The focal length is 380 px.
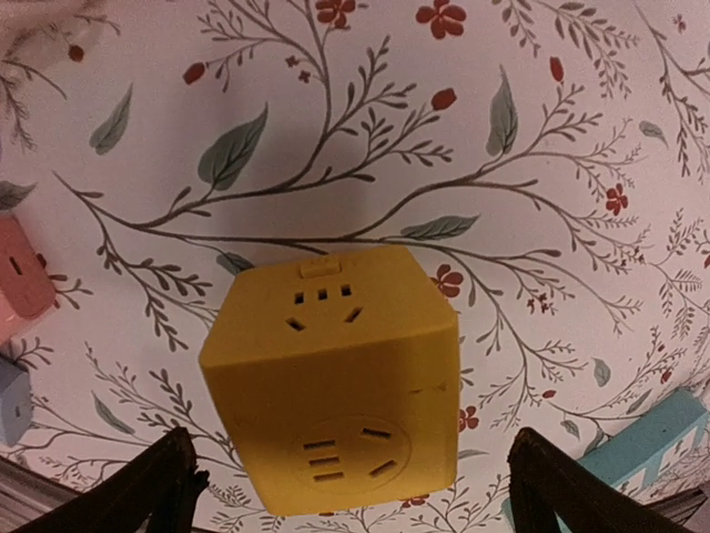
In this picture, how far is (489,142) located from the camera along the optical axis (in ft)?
0.40

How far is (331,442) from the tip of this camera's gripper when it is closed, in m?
0.01

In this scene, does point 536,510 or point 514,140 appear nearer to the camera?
point 536,510

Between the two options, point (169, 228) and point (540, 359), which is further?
point (540, 359)

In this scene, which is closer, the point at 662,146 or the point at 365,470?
the point at 365,470

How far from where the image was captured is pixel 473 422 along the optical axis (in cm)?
16.6

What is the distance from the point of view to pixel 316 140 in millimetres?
118

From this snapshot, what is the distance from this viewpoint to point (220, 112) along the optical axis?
0.11 metres

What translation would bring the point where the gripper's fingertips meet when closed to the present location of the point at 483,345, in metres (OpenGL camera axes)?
(0.055, 0.017, -0.058)

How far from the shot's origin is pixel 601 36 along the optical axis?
112 millimetres

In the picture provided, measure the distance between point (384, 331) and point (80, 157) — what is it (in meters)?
0.12

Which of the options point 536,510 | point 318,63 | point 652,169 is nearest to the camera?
point 536,510

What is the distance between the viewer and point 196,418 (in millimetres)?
149

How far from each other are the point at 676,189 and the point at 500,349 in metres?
0.12

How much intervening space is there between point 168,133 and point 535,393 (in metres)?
0.19

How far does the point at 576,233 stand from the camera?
0.453 ft

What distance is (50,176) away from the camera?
0.11m

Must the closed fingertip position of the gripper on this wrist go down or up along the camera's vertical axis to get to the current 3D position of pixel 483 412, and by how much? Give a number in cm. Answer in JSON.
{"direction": "down", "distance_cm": 2.0}

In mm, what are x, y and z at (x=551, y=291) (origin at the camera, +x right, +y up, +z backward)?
(85, -13, -146)

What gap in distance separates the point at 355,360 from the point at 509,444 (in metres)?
0.15

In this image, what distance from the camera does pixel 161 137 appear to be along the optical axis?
111 millimetres

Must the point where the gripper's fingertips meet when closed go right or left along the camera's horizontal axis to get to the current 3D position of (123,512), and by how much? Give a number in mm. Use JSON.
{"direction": "left", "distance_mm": 47}

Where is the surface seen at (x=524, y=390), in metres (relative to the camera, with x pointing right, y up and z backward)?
(0.083, -0.063, -0.163)

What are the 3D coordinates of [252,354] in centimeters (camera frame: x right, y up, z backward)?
(-2.1, -1.9, -7.5)

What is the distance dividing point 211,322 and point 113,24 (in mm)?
116

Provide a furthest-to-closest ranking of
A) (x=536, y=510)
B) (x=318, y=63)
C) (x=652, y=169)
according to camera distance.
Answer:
(x=652, y=169) → (x=318, y=63) → (x=536, y=510)

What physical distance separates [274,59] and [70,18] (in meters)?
0.08
